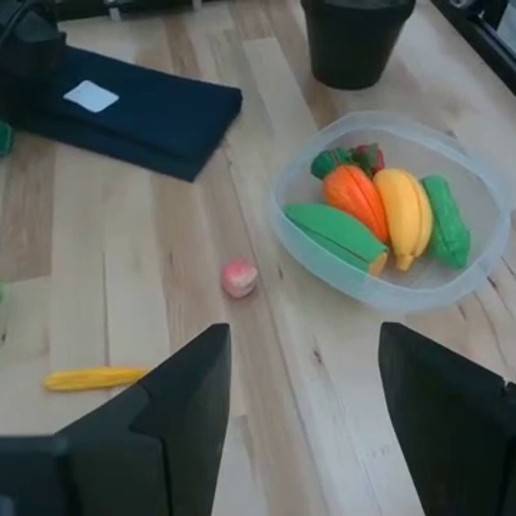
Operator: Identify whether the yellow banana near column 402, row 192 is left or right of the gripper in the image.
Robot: Hmm, right.
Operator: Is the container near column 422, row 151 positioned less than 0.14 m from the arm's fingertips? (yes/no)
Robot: no
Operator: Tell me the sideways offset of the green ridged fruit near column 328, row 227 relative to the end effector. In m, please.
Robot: Roughly 0.037 m to the right for the green ridged fruit near column 328, row 227.
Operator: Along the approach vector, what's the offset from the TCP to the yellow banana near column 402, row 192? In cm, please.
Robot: Roughly 27.1 cm ahead of the tips.
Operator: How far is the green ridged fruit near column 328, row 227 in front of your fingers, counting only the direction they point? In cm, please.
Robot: That'd be 23.4 cm.
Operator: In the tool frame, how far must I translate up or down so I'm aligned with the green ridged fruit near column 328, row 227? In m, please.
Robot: The up/down move of the end effector in its own frame that lines it up with the green ridged fruit near column 328, row 227 is 0.041 m down.
